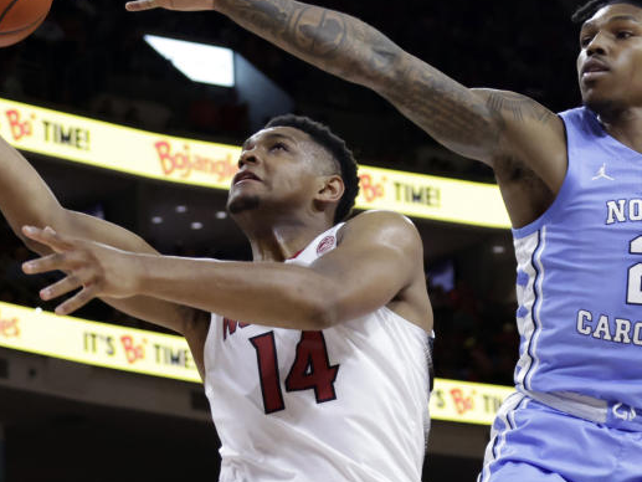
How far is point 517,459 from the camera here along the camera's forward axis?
3.85 meters

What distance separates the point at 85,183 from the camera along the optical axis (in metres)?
21.3

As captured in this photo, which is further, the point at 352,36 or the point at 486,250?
the point at 486,250

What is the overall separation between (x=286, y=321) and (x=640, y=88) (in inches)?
50.1

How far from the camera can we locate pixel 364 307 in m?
3.64

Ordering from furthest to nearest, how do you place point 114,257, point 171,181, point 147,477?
point 147,477, point 171,181, point 114,257

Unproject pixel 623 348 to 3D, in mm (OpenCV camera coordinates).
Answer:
(735, 261, 3874)

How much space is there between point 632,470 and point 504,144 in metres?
0.85

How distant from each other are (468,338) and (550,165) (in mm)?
16353

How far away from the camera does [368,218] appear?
155 inches

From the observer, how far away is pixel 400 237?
3.86 metres

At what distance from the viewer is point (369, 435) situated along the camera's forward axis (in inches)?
150

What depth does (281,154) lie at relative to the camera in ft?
13.7

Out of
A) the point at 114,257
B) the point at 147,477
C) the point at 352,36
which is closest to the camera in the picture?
the point at 114,257

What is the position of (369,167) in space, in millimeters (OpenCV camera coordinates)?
(585, -892, 19341)

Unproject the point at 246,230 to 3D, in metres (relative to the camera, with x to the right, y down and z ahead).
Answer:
(-0.20, -0.03, 4.22)

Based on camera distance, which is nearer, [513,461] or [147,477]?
[513,461]

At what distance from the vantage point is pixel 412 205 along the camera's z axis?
64.1ft

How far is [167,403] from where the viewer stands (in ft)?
63.7

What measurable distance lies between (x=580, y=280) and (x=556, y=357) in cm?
20

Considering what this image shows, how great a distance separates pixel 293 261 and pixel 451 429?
1711 centimetres

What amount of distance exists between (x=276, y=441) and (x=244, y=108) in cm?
1697

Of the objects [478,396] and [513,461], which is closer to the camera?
[513,461]
